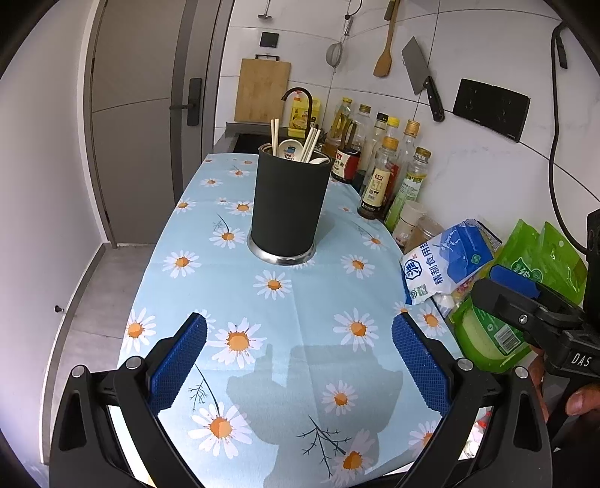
Tell me if the spot at pixel (x=191, y=188) is nearer to the camera than 320 millimeters. Return a boolean. Answer: False
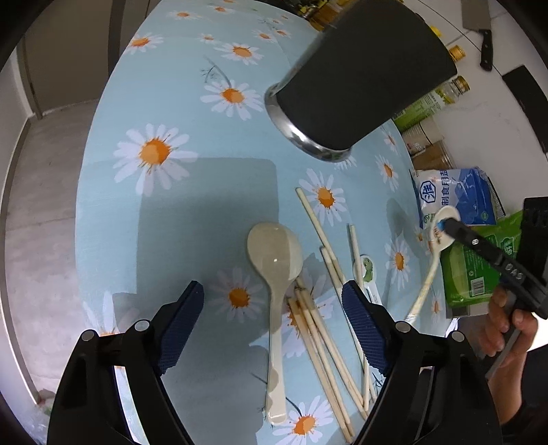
Tell me if the spot at pixel (x=275, y=182) is nearer to the camera than 94 millimeters. Return a boolean. Answer: False
